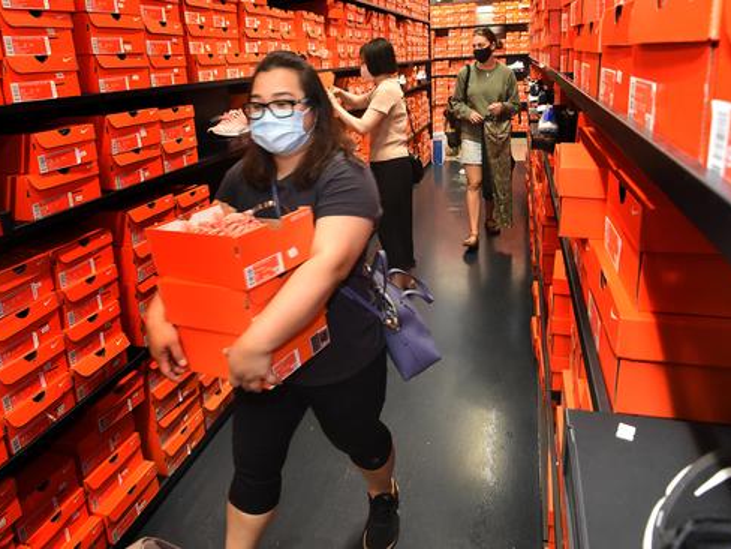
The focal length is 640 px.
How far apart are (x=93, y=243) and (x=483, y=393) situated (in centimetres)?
206

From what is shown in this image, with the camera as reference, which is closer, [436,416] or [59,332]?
[59,332]

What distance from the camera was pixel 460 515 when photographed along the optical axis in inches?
96.0

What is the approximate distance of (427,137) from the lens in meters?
10.2

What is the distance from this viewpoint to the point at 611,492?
2.68ft

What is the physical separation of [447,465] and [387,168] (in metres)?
2.39

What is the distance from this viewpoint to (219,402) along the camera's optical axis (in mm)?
3112

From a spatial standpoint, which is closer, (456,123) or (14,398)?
(14,398)

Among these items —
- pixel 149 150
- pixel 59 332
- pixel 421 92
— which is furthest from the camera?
pixel 421 92

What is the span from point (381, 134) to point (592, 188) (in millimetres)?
3007

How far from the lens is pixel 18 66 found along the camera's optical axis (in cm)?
181

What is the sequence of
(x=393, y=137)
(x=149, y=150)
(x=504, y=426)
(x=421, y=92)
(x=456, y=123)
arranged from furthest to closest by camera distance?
1. (x=421, y=92)
2. (x=456, y=123)
3. (x=393, y=137)
4. (x=504, y=426)
5. (x=149, y=150)

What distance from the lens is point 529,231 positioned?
19.8 ft

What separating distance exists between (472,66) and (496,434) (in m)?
3.65

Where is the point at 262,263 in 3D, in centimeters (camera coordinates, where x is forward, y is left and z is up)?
(143, 23, 3)

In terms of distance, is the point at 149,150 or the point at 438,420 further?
the point at 438,420

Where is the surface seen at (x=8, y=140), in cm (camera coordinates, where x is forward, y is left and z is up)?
(194, 113, 43)

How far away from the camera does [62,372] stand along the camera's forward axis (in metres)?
2.08

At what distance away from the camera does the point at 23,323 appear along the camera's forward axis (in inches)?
74.1

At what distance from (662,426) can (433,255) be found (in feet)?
15.3

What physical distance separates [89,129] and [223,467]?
1.56 meters

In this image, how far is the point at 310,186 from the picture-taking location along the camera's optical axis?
5.61 ft

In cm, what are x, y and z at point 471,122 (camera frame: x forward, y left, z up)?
(544, -88, 128)
